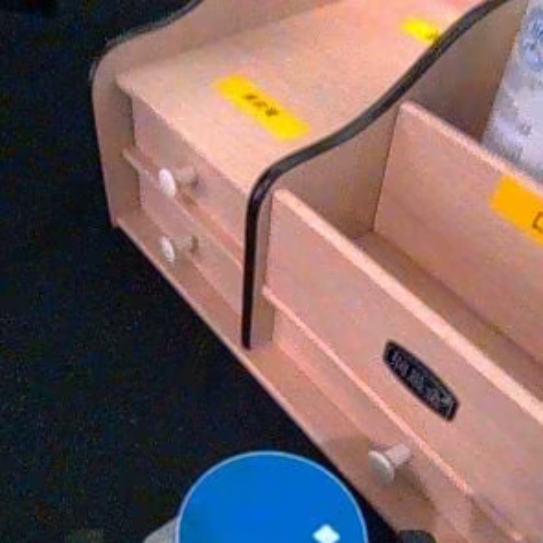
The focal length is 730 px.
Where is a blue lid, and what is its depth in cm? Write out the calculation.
Position in the image: (271, 536)
Endpoints: (177, 541), (365, 541)
Apparent size = 365 - 177 = 188 px
True size ~ 5.2 cm
Distance = focal length * true size / apparent size = 730 * 5.2 / 188 = 20.2 cm
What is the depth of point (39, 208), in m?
0.378
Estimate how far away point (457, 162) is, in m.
0.248
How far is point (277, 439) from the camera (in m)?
0.288
